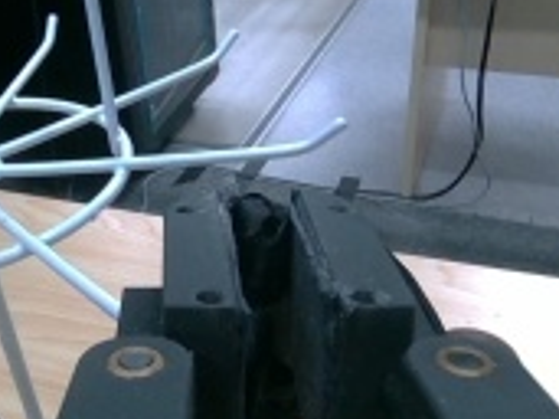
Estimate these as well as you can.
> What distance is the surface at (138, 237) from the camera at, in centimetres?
50.3 centimetres
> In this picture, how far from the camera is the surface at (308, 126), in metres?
1.998 metres
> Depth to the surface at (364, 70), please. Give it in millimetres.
2300 millimetres
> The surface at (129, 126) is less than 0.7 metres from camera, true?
nope
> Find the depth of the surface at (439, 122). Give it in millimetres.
1819 millimetres
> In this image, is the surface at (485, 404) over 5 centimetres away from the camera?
yep
